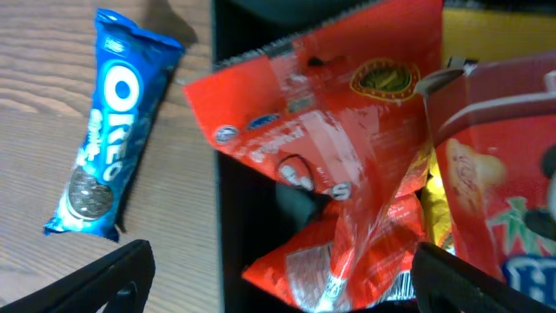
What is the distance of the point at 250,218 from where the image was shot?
161 mm

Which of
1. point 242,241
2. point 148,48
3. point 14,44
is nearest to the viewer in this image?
point 242,241

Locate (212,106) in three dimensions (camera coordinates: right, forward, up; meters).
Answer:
(-0.028, 0.115, 0.020)

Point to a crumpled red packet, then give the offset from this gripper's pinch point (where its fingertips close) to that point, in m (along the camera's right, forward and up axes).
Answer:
(338, 149), offset (0.022, 0.008, 0.036)

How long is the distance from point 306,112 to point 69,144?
0.26m

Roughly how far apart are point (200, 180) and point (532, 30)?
8.22 inches

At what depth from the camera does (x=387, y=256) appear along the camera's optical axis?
129mm

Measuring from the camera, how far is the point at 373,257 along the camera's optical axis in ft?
0.41

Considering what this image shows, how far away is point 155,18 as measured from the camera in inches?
8.49

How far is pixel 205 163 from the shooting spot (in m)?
0.22

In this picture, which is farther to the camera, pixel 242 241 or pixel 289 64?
pixel 242 241

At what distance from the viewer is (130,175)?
9.26 inches

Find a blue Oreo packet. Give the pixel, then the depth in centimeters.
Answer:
(109, 122), 19.2 centimeters

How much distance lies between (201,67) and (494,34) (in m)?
0.17

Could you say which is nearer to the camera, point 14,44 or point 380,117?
point 380,117

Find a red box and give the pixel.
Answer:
(503, 174)

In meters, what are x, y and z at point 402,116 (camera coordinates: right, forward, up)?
(0.047, 0.109, 0.016)

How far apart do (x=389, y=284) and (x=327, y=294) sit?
38mm

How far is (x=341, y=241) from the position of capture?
0.330 ft

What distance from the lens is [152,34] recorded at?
18.8 cm
